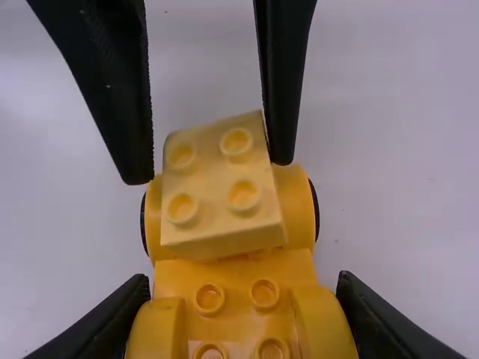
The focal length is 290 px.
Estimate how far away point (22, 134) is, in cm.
16.8
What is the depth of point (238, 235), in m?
0.079
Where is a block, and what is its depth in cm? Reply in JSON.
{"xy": [221, 211], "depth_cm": 8.0}
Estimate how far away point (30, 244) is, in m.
0.125
